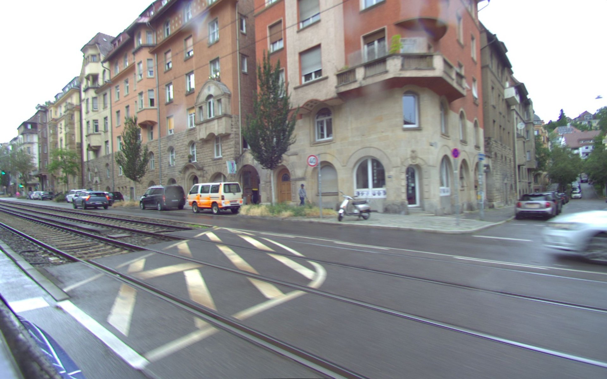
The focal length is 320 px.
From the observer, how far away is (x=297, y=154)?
21036mm

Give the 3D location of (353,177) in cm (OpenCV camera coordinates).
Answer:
(321, -63, 1850)

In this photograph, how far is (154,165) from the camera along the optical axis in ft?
114

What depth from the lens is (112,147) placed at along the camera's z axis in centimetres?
4305

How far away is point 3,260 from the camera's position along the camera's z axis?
7192mm

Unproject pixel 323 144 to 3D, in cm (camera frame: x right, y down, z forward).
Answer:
(153, -268, 1961)

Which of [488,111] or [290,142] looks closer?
[290,142]

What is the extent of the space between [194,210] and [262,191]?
5014 mm

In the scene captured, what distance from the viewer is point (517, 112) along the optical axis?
1769 inches

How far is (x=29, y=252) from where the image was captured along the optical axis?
27.2 feet

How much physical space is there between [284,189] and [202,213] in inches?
234

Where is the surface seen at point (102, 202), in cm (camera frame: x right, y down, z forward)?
(-1652, 118, 2657)

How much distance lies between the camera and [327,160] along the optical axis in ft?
65.0

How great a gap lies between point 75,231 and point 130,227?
98.7 inches

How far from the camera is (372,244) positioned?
696 inches

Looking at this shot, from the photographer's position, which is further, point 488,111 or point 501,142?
point 501,142

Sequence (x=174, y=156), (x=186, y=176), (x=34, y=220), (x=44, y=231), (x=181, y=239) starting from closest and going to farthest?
(x=181, y=239) < (x=44, y=231) < (x=34, y=220) < (x=186, y=176) < (x=174, y=156)

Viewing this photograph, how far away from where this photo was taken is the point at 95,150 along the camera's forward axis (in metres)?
47.9

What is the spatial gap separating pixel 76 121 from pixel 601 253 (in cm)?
6624

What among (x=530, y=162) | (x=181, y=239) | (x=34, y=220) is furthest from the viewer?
(x=530, y=162)

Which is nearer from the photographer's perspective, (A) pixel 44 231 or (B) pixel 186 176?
(A) pixel 44 231

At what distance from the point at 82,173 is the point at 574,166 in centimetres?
9495

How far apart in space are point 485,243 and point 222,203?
47.3ft
